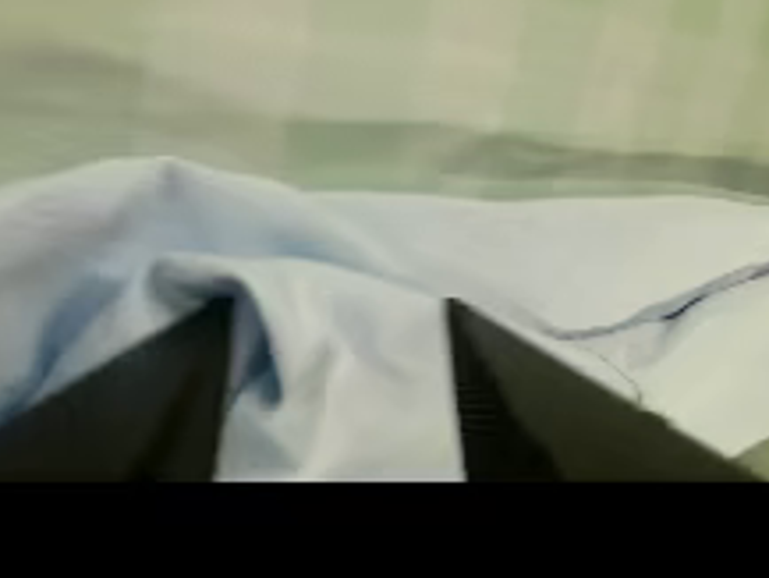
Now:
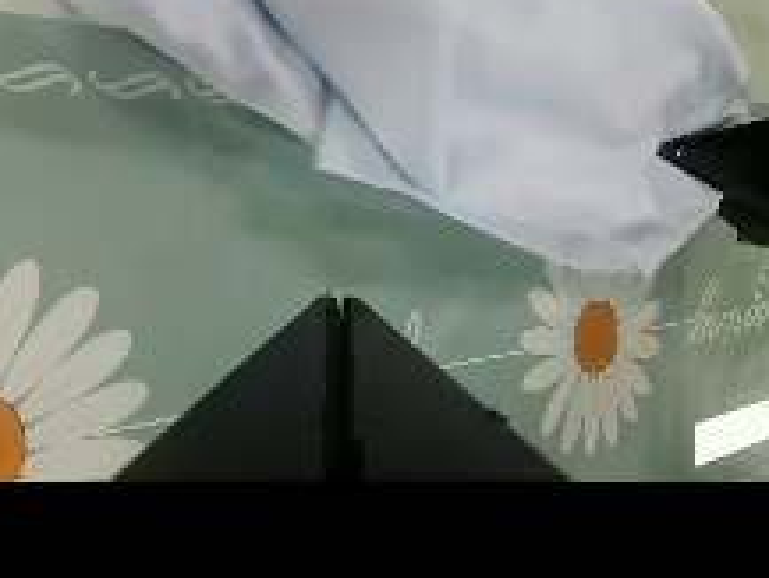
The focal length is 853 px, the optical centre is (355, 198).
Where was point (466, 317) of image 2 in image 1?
out of view
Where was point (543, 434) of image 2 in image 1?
out of view
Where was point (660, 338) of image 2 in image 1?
out of view
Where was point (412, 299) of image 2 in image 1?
out of view
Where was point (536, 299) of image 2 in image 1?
out of view
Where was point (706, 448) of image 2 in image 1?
out of view
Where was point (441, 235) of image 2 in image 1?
out of view
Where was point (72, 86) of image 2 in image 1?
out of view
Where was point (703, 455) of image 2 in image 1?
out of view
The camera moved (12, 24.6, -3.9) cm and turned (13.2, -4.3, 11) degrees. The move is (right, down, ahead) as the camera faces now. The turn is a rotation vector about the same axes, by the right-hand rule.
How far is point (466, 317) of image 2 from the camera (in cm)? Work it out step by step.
Same point in image 1: out of view, so can't triangulate
Depth ≈ 38.7 cm
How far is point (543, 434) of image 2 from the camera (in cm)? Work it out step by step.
Same point in image 1: out of view, so can't triangulate
Depth ≈ 42.4 cm
